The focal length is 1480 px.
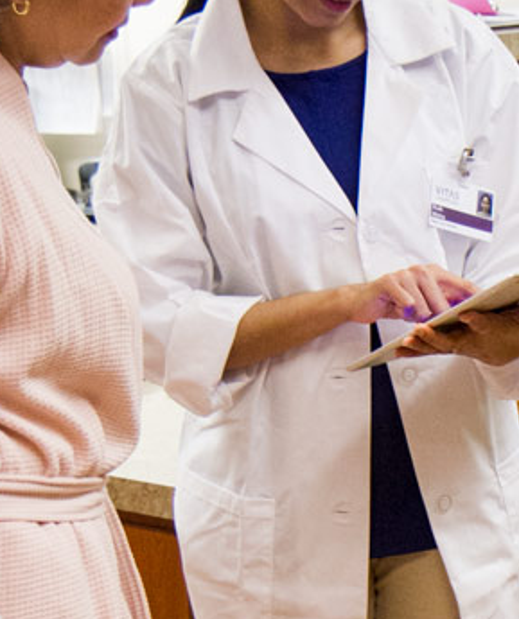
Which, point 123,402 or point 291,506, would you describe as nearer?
point 123,402

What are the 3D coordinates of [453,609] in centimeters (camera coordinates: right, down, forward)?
(19, 30, 151)

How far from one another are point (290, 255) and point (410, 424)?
208 millimetres

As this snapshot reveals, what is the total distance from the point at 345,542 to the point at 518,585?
0.20 m

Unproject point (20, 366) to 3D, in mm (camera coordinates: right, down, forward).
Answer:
(-148, 36, 914)

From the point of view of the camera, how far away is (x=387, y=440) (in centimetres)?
153

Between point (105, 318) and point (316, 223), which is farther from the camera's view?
point (316, 223)

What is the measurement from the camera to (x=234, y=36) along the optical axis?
60.5 inches

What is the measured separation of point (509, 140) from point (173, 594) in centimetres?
63

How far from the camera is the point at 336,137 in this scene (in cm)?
154

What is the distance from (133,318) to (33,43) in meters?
0.20

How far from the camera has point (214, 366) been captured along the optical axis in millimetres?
1460

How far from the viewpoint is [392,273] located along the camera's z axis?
1.42 metres

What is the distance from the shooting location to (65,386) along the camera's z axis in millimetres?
965

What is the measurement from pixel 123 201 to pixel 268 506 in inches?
13.6

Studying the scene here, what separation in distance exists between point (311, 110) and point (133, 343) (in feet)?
1.96

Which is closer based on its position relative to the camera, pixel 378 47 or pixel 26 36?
pixel 26 36

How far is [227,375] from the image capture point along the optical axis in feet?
4.97

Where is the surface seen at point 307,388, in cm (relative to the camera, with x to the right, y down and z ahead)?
(5, 8, 151)

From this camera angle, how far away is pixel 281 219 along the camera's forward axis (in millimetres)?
1500

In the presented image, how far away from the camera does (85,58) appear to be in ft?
3.31
